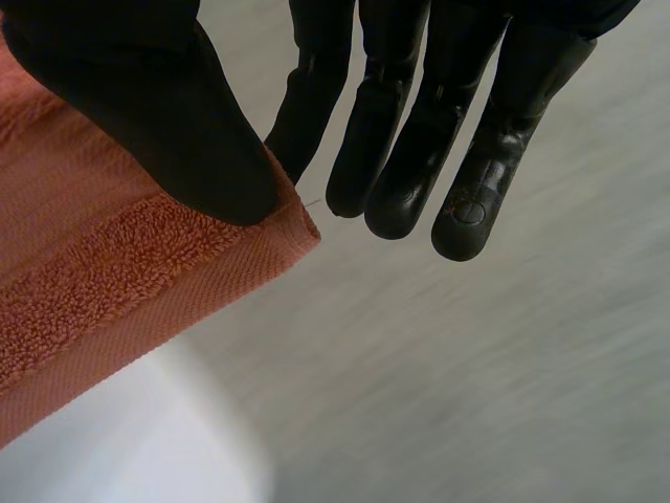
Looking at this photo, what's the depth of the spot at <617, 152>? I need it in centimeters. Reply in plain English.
The spot at <617, 152> appears at a camera distance of 53 centimeters.
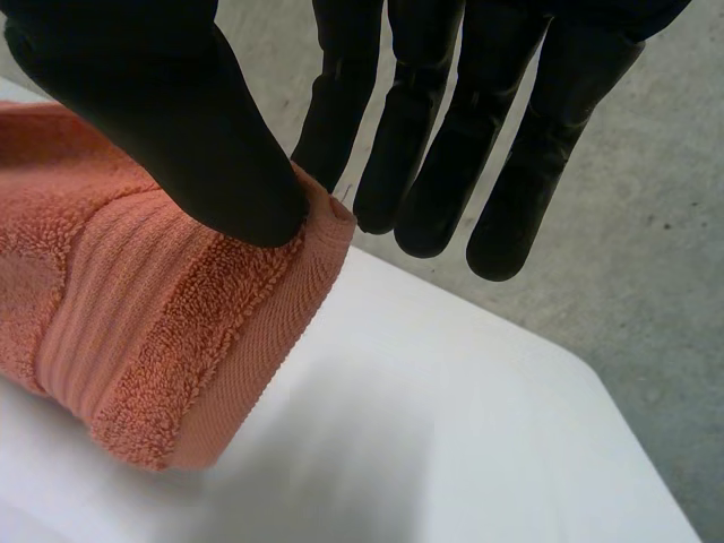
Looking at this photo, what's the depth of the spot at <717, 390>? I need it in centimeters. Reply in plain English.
The spot at <717, 390> appears at a camera distance of 61 centimeters.
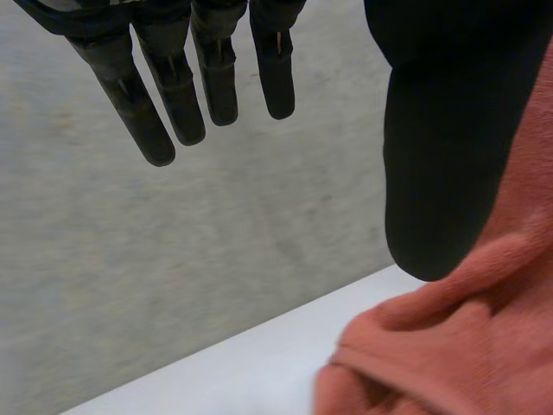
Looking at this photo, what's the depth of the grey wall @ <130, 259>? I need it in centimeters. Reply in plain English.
The grey wall @ <130, 259> appears at a camera distance of 53 centimeters.
